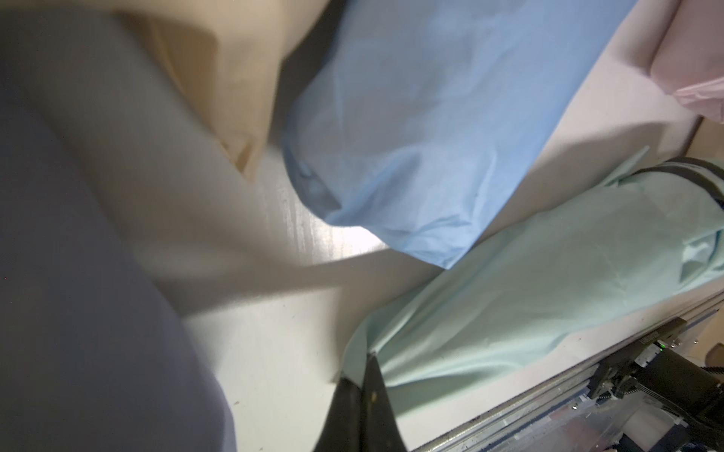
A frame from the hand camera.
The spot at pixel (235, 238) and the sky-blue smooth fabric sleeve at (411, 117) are 2.9in apart.
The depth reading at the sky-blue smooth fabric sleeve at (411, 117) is 2.0in.
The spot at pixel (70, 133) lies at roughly 2.5in from the camera.
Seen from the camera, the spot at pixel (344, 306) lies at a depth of 4.9in.
